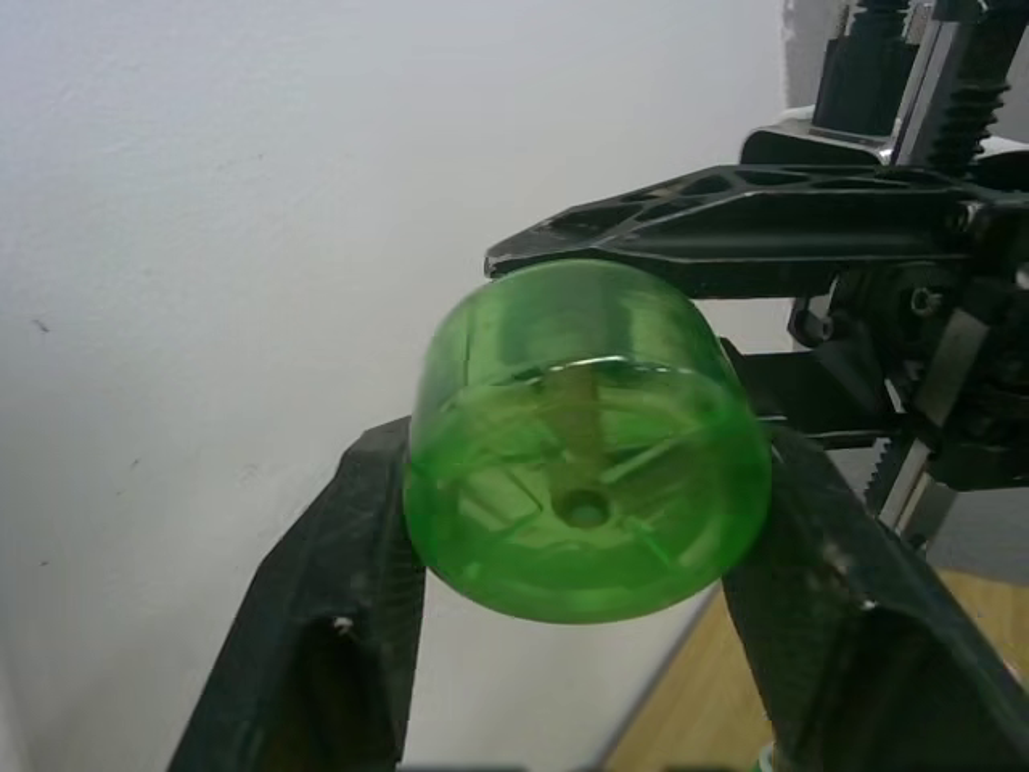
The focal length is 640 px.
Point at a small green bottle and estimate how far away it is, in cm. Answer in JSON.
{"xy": [590, 470], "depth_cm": 6.6}
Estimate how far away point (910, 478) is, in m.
0.114
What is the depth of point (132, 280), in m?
0.160
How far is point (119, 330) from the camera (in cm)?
15.8
